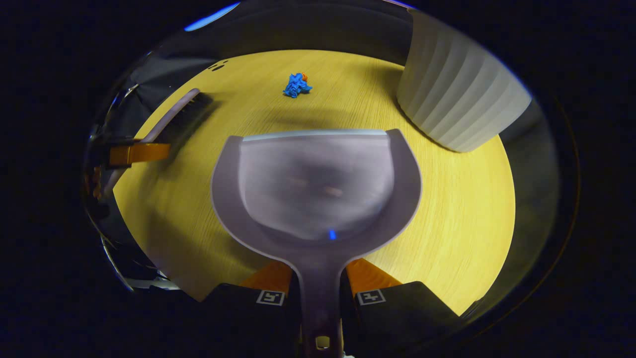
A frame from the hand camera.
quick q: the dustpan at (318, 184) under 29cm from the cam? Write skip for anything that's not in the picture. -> Yes
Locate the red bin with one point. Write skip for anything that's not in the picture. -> skip
